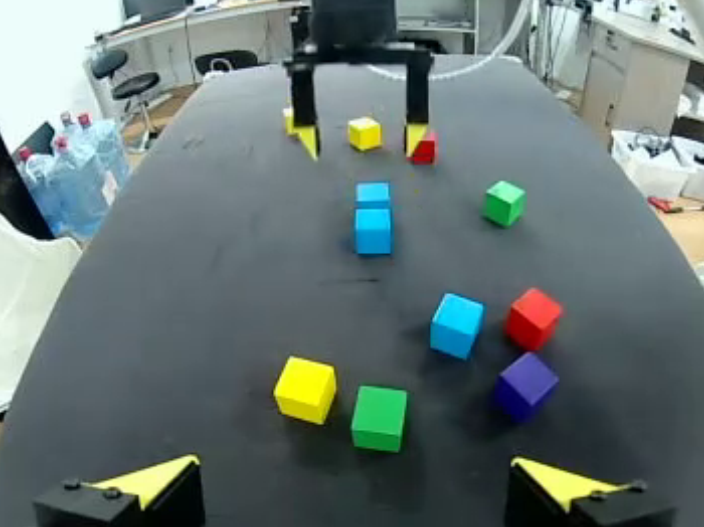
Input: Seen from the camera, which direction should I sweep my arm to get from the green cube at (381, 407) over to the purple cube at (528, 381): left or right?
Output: right
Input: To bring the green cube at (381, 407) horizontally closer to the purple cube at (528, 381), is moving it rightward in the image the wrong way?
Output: no
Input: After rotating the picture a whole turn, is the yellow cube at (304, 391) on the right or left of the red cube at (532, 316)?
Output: left
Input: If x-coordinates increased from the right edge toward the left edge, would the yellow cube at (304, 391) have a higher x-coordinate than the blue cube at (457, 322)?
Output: yes
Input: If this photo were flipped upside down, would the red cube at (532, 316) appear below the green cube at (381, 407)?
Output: yes
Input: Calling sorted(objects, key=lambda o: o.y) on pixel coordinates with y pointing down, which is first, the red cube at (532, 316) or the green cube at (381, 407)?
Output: the red cube
